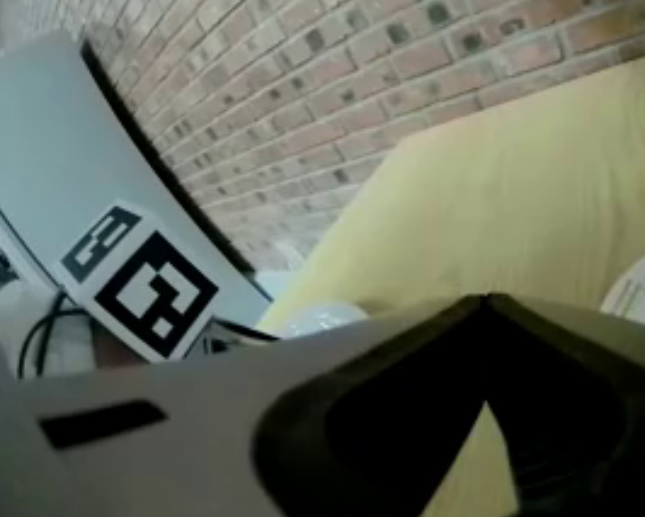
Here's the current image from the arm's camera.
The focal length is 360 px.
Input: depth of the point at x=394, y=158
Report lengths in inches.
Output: About 24.8 inches
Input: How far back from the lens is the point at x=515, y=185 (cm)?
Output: About 34.7 centimeters
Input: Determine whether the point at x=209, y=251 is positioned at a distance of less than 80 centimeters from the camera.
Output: No
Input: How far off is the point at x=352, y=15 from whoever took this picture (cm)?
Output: About 55.2 centimeters
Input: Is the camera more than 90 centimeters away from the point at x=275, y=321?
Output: No
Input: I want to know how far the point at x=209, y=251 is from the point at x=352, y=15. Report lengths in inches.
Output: About 45.3 inches
